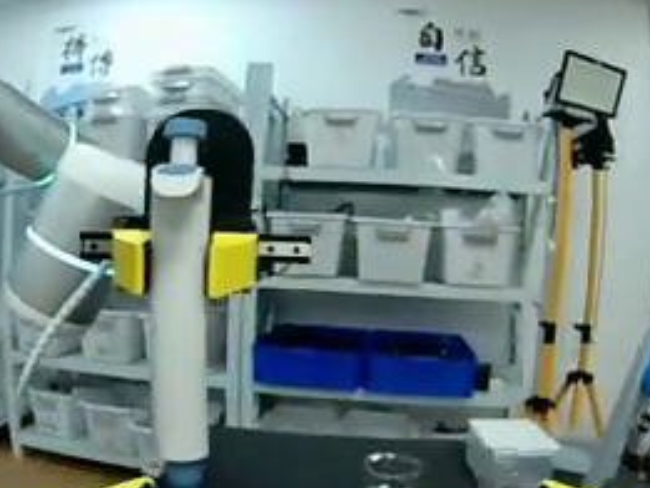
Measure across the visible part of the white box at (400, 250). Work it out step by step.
Physical size ≈ 25.3 cm
Opposite edges: (358, 249), (428, 252)
Apparent size = sqrt((428 - 358)^2 + (252 - 249)^2) = 70 px
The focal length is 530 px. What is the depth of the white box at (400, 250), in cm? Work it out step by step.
Depth = focal length * physical size / apparent size = 530 * 25.3 / 70 = 191.6 cm
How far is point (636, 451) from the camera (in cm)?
244.9
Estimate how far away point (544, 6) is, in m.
2.343
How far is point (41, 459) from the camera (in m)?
2.184
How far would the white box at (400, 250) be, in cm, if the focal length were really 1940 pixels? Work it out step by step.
Depth = focal length * physical size / apparent size = 1940 * 25.3 / 70 = 701.2 cm
